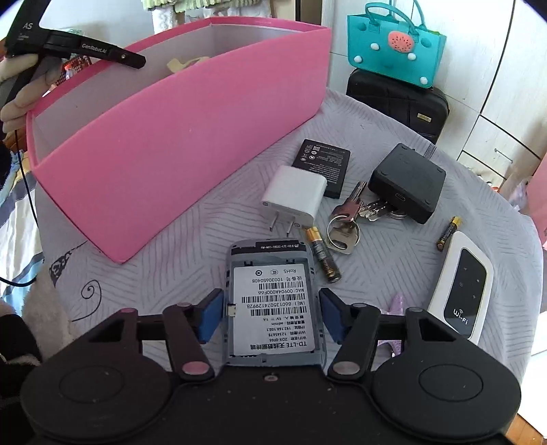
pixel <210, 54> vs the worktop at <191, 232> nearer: the worktop at <191, 232>
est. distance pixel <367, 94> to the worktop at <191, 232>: 768 mm
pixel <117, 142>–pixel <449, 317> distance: 228 mm
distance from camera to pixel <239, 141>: 199 mm
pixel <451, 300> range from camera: 136 mm
